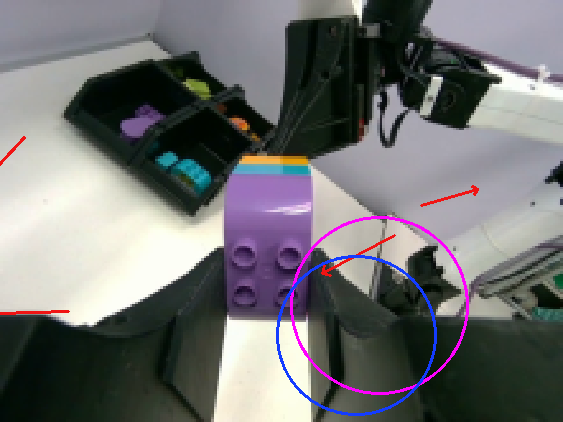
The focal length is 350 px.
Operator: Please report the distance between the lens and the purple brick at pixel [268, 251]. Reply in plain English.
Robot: From the lens, the purple brick at pixel [268, 251] is about 0.121 m away.
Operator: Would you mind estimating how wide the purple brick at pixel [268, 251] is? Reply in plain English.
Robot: From the image, the width of the purple brick at pixel [268, 251] is estimated at 0.030 m.
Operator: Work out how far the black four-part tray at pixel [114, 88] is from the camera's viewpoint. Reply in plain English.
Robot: In camera coordinates, the black four-part tray at pixel [114, 88] has a depth of 0.540 m.
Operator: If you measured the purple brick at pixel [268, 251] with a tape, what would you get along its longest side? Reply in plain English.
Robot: The object referred to as the purple brick at pixel [268, 251] is roughly 0.065 m long.
